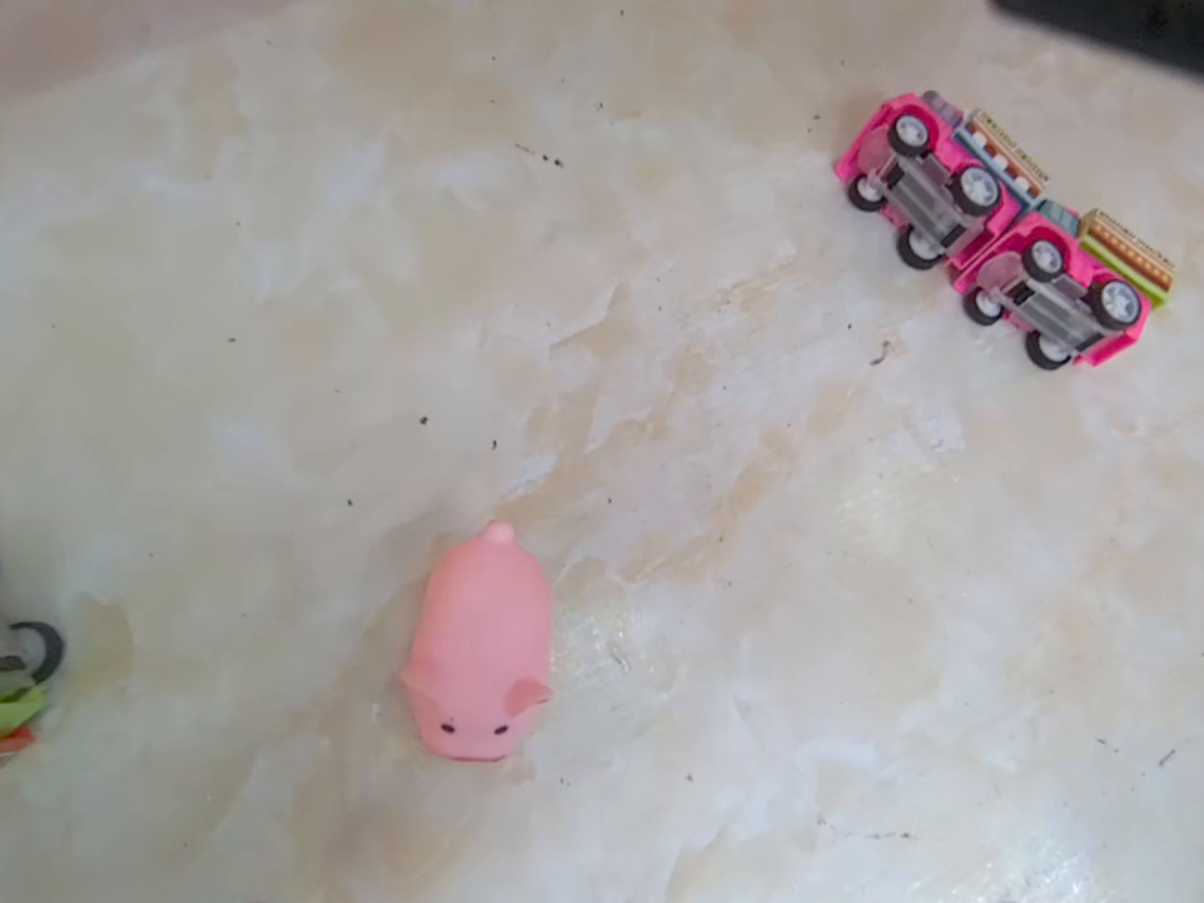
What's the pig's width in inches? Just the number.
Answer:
1.1
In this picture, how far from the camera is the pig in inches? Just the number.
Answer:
7.1
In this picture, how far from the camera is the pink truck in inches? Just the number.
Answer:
8.8
